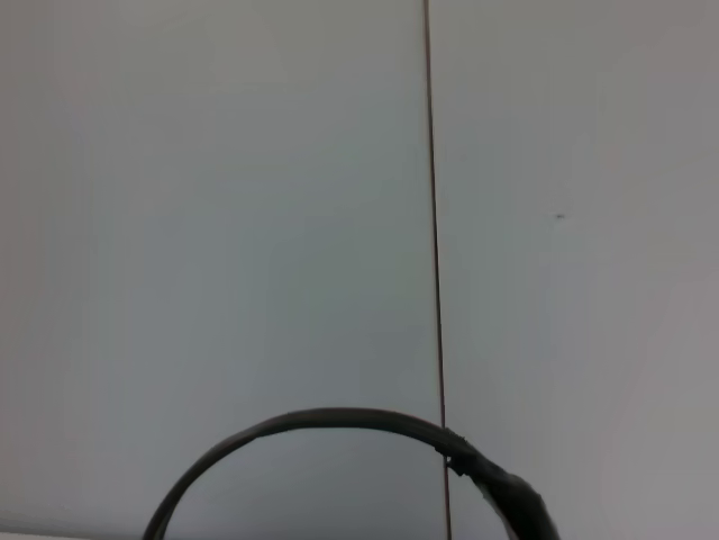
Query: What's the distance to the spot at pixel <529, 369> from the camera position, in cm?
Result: 42.4 cm
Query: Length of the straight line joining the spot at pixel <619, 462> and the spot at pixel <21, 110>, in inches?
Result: 18.3 in
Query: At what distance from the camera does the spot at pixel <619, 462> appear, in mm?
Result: 414 mm
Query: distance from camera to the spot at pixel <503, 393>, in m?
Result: 0.428 m
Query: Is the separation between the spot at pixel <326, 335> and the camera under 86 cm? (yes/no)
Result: yes
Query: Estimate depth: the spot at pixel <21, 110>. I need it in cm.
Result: 48.8 cm
